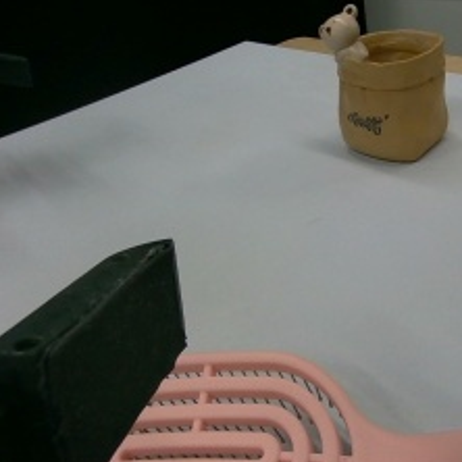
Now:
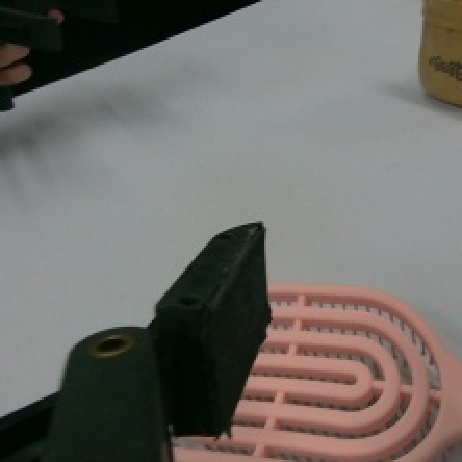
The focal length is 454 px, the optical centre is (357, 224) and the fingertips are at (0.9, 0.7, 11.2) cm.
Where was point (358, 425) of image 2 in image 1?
out of view
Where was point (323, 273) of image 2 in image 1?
[241, 338]
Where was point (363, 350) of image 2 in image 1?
[270, 419]
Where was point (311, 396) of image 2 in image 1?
out of view
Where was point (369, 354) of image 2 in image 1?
[277, 423]
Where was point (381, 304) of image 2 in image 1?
[291, 368]
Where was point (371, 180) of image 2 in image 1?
[293, 236]
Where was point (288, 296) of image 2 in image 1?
[194, 367]
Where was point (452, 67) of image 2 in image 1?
[369, 122]
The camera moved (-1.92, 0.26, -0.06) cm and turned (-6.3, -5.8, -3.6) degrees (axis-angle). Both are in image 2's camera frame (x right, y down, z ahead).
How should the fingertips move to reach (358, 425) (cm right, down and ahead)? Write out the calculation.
Same point in image 1: out of view, so can't triangulate
Depth ≈ 14.6 cm
Right of the camera = (x - centre x) * depth / focal length = (358 - 357) * 14.6 / 454 = 0.0 cm
Down from the camera = (y - centre y) * depth / focal length = (425 - 224) * 14.6 / 454 = 6.5 cm
Offset = (right, down, depth) - fingertips = (0.0, 6.5, 14.6) - (0.9, 0.7, 11.2) = (-0.9, 5.8, 3.4) cm
Would the fingertips close on that exact spot? no
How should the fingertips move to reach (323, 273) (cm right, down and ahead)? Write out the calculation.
Same point in image 1: (241, 338)
Lens distortion: small
Corrected for the turn = (241, 338) rotated by (6.3, 5.8, 3.6) degrees = (286, 279)
Parallax in x = 286 - 323 = -37 px
Pixels from centre = 286 - 357 = -71 px
Depth = (focal length * move right - pixels from centre * move ahead) / parallax = (454 * (-1.92) - (-71) * (-0.06)) / (-37) = (-871.68 - 4.26) / (-37) = -875.94 / (-37) = 23.7 cm
Right of the camera = (x - centre x) * depth / focal length = (323 - 357) * 23.7 / 454 = -1.8 cm
Down from the camera = (y - centre y) * depth / focal length = (273 - 224) * 23.7 / 454 = 2.6 cm
Offset = (right, down, depth) - fingertips = (-1.8, 2.6, 23.7) - (0.9, 0.7, 11.2) = (-2.7, 1.9, 12.5) cm
Would the fingertips close on that exact spot? no
